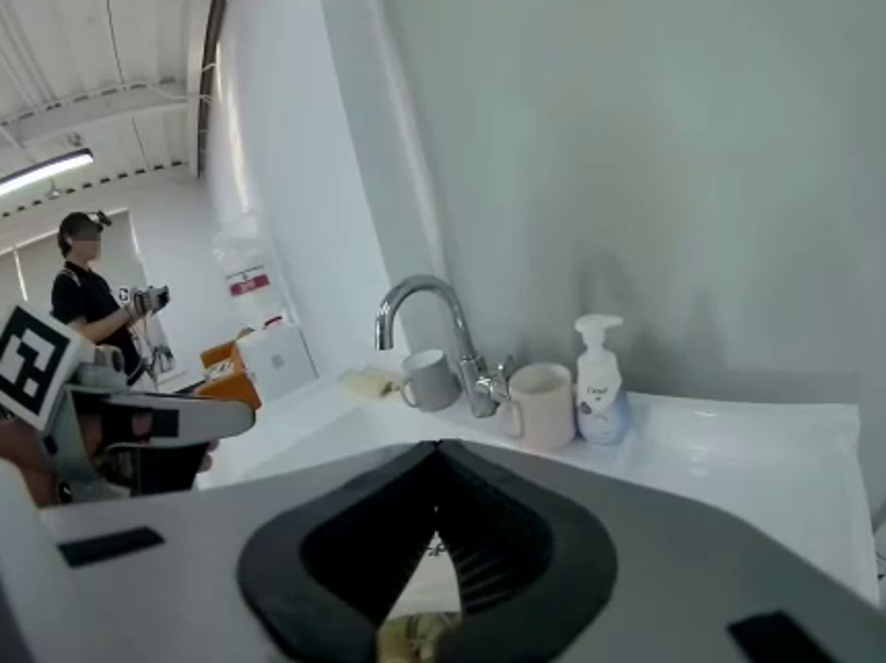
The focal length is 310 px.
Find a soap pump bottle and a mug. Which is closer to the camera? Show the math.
Soap pump bottle: at (602, 381), depth ≈ 32.9 cm
Mug: at (540, 404), depth ≈ 36.3 cm
Compare the depths: 32.9 < 36.3
Answer: soap pump bottle
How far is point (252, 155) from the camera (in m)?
1.261
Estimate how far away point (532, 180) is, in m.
0.532
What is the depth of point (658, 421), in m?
0.334
